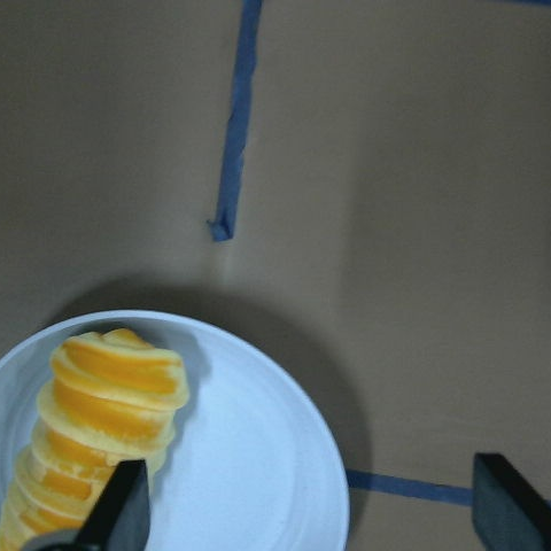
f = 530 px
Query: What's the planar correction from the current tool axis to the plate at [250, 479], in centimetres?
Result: It's 2.1 cm left and 6.5 cm down in the gripper's frame.
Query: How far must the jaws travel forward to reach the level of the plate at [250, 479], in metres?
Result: Something like 0.119 m.
